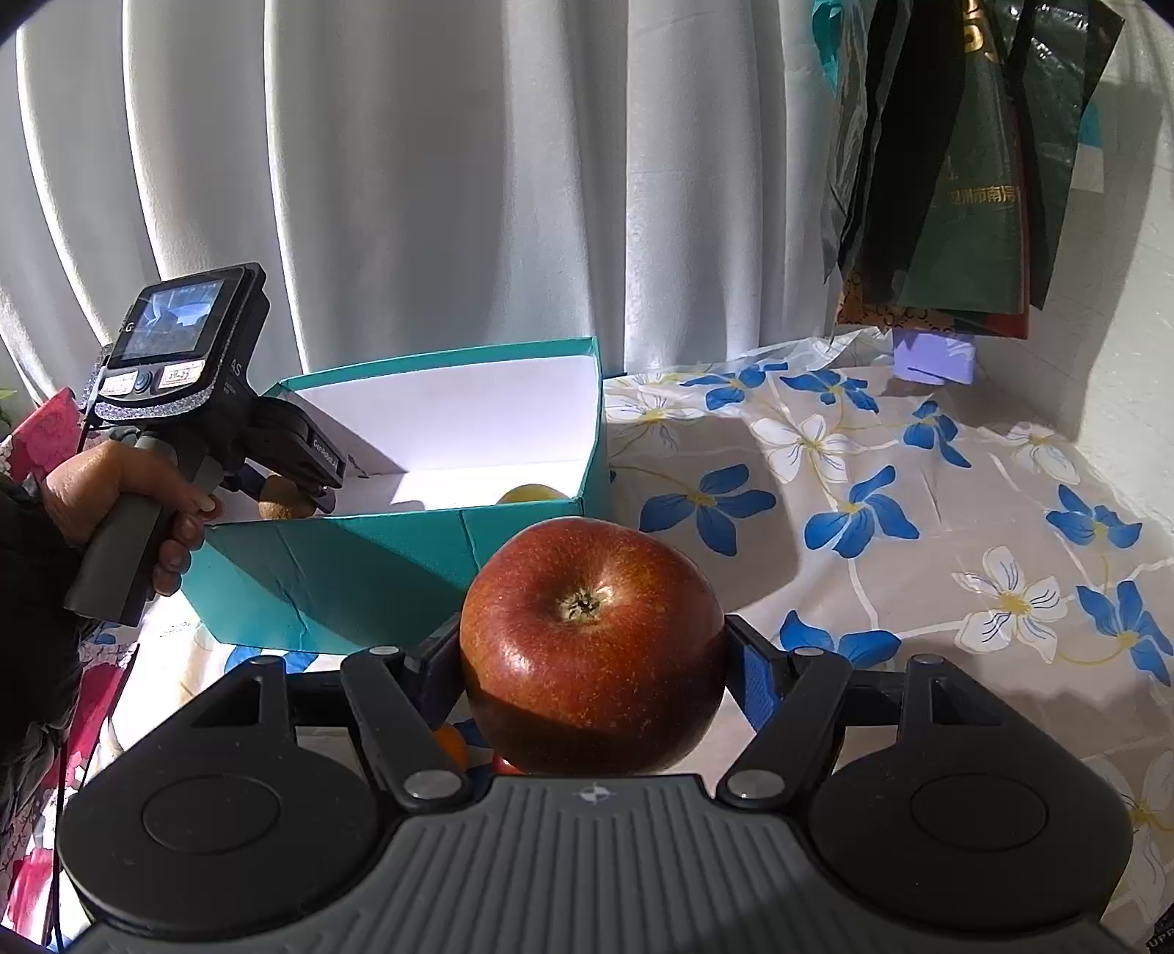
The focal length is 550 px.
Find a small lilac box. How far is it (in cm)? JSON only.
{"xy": [934, 354], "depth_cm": 38.2}
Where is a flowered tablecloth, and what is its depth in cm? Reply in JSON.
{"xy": [918, 514], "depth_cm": 35.3}
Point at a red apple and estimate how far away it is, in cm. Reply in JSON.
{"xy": [591, 646], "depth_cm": 10.1}
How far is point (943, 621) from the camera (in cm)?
27.8
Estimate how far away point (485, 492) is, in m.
0.44
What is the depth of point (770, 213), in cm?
49.5
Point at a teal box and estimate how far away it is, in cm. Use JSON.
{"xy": [367, 573], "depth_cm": 25.9}
